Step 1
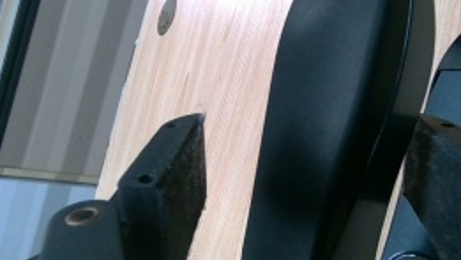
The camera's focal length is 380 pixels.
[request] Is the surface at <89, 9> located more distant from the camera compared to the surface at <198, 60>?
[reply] yep
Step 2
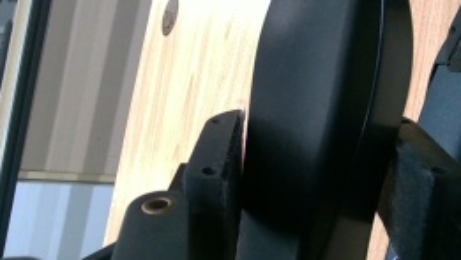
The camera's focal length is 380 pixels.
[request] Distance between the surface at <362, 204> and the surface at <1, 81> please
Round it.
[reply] 171 cm
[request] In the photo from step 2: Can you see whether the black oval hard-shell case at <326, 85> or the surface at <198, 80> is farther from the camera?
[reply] My answer is the surface at <198, 80>.
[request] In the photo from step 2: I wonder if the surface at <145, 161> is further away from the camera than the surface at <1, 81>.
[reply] nope
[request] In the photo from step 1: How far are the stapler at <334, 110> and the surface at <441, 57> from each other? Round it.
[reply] Around 11 cm.
